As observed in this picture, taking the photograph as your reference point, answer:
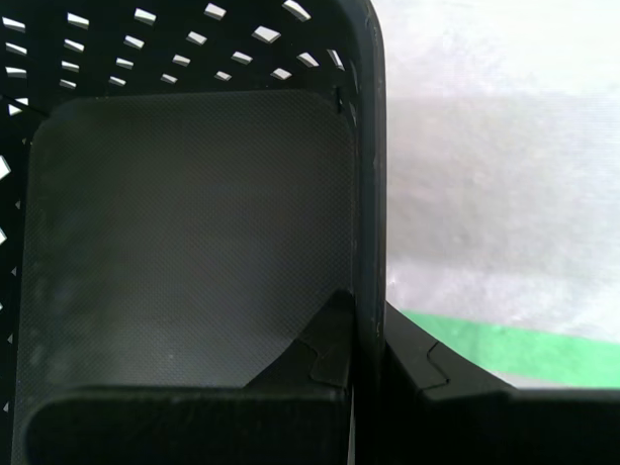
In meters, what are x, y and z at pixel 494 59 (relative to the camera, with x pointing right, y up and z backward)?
(0.083, 0.078, -0.174)

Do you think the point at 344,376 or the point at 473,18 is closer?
the point at 344,376

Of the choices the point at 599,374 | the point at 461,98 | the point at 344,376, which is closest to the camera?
the point at 344,376

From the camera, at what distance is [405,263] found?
7.06 inches

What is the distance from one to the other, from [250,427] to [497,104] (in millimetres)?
180

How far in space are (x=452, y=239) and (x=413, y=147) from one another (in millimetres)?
46

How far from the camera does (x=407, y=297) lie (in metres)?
0.178

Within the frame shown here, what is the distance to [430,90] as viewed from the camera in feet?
0.597

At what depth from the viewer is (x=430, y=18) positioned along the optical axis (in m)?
0.184

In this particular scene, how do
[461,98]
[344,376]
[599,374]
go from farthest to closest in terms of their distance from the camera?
[461,98]
[599,374]
[344,376]

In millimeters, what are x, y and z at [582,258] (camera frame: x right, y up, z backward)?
(111, -11, -156)

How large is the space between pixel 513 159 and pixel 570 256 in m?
0.047

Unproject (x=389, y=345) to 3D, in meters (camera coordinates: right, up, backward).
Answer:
(0.015, -0.021, -0.072)

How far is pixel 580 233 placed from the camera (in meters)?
0.157

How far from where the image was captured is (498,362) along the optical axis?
0.163 metres

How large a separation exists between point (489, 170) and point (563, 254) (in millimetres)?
47

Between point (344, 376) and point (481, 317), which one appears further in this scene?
point (481, 317)

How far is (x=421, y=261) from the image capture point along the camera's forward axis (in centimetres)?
17.7

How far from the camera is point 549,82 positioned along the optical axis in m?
0.167

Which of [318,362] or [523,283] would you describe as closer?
[318,362]

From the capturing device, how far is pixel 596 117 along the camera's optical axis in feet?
0.525

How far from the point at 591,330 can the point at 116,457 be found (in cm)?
17.6
